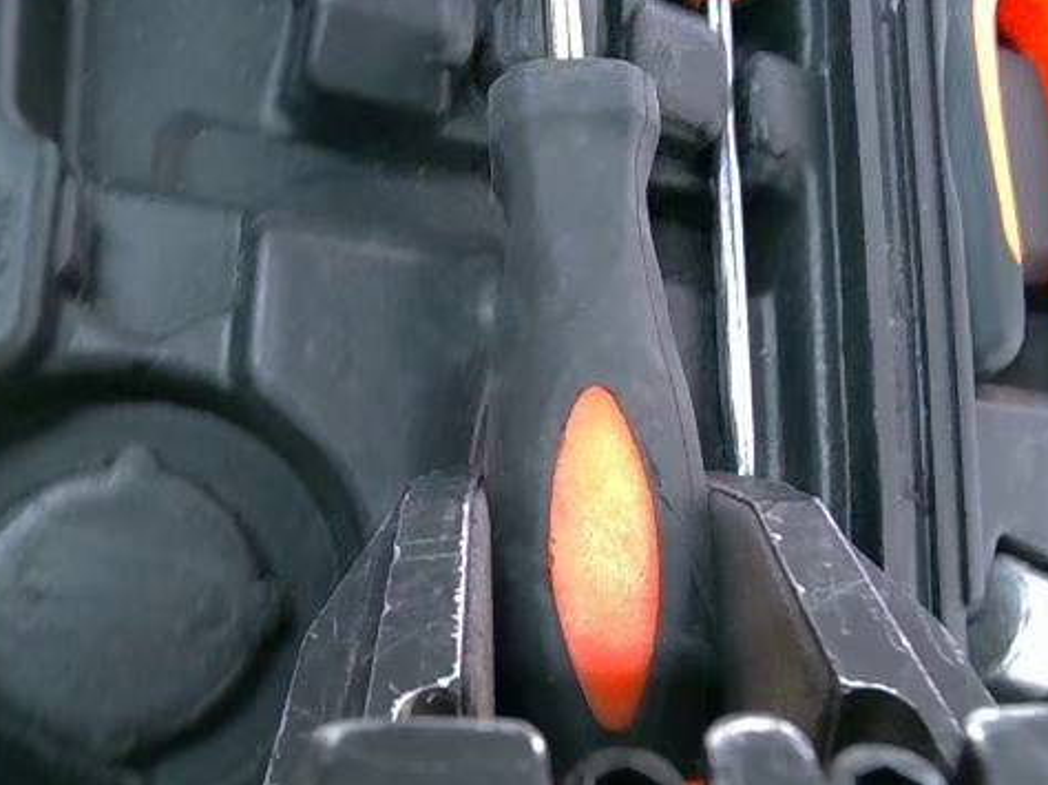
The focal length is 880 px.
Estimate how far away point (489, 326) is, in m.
0.11
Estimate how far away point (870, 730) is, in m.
0.06
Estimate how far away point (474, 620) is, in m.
0.07
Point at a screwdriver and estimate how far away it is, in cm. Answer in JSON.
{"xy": [595, 500], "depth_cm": 8.1}
